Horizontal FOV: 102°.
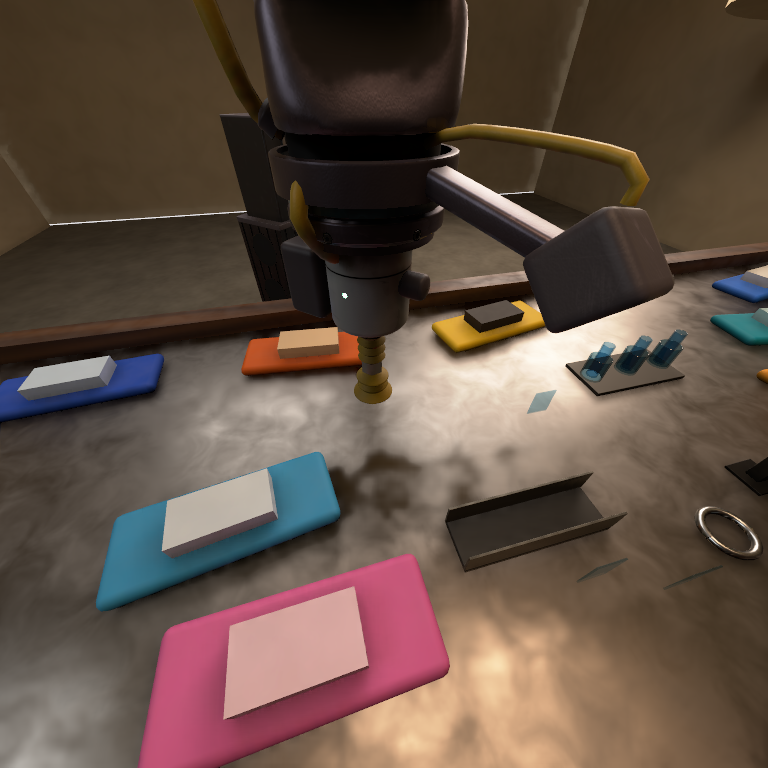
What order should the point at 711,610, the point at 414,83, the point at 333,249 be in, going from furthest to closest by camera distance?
1. the point at 711,610
2. the point at 333,249
3. the point at 414,83

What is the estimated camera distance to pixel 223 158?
3.98 m

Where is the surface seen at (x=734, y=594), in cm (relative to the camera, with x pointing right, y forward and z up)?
(39.2, 34.4, -23.6)

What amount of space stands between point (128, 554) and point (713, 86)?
16.635 ft

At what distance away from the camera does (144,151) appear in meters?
3.76

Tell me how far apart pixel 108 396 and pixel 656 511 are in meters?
0.88

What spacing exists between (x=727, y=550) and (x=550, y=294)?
0.52 m

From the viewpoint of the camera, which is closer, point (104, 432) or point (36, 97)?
point (104, 432)

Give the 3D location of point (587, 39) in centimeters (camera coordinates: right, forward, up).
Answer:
(255.8, 386.0, 433.0)

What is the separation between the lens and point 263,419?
53.0 cm

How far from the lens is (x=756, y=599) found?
34.0 centimetres

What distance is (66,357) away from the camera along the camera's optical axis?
65.6 cm

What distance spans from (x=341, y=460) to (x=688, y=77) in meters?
5.00

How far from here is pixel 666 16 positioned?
3.06 metres

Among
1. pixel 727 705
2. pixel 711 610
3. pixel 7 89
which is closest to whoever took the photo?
pixel 727 705

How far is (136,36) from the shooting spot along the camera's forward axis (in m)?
3.18

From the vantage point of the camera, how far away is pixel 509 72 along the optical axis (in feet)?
13.49

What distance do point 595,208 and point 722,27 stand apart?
64.45 inches

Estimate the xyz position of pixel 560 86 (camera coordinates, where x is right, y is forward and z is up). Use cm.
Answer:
(250.2, 435.4, 421.7)

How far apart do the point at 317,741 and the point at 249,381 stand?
0.50m

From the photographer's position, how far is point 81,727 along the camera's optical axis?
0.895 ft

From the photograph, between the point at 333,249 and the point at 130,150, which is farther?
the point at 130,150

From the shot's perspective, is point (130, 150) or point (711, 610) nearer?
point (711, 610)
